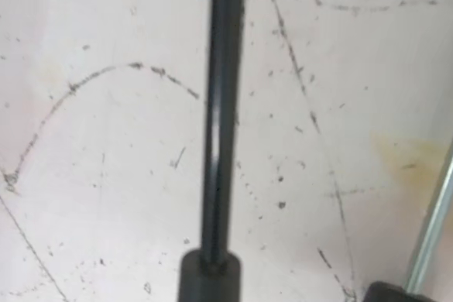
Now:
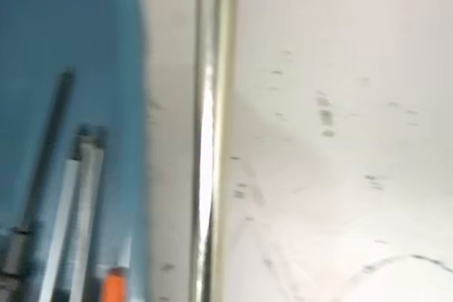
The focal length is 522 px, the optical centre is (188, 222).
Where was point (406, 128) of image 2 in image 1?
out of view
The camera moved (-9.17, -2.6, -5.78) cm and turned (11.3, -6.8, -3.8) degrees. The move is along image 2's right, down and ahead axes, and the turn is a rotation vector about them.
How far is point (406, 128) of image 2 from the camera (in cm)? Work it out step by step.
Same point in image 1: out of view, so can't triangulate
Depth by eye ≈ 22.4 cm
